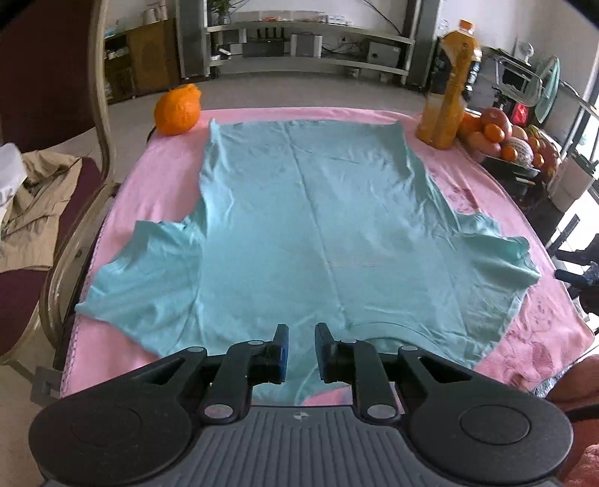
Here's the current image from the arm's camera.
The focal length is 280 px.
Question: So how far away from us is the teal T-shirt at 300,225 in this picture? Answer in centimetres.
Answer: ~34.1 centimetres

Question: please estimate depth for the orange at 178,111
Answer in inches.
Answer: ~17.2 inches

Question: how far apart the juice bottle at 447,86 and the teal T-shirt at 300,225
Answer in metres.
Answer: ~0.421 metres

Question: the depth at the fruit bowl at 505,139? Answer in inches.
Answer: ~18.2 inches

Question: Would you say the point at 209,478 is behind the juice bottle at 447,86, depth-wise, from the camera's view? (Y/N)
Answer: N

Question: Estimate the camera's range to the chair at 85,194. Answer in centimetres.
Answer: ~33.7 centimetres

